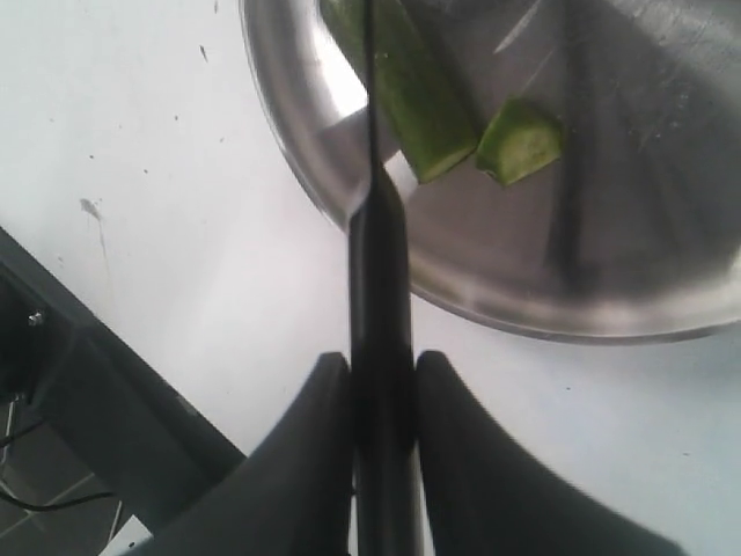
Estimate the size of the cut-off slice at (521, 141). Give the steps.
Actual span ≈ 3.0 cm
Opposite edges: (496, 180), (543, 111)
Span in the image = √((543 − 496)² + (180 − 111)²) = 83 px
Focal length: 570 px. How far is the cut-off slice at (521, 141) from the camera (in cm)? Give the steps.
Depth = focal length × actual span ÷ span in the image = 570 × 3.0 ÷ 83 = 20.6 cm
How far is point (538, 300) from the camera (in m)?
0.228
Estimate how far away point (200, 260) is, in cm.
31.2
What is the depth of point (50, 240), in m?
0.371
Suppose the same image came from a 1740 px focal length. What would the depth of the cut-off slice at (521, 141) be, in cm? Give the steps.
Depth = focal length × actual span ÷ span in the image = 1740 × 3.0 ÷ 83 = 62.9 cm
